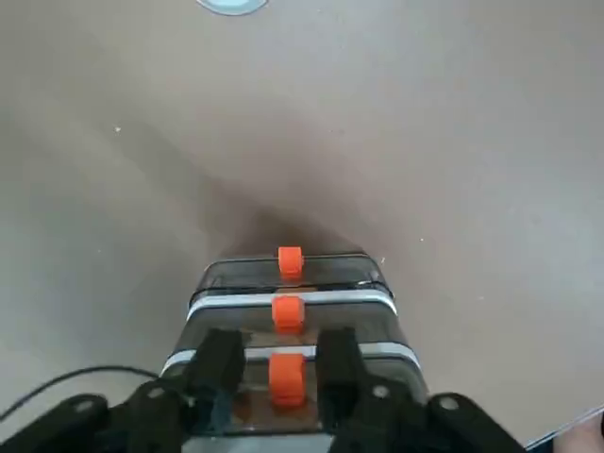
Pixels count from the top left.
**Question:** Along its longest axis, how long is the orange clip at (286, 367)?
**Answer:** 2.2 centimeters.

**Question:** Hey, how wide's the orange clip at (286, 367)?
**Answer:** 1.5 centimeters.

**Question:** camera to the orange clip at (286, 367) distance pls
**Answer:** 15.3 centimeters.

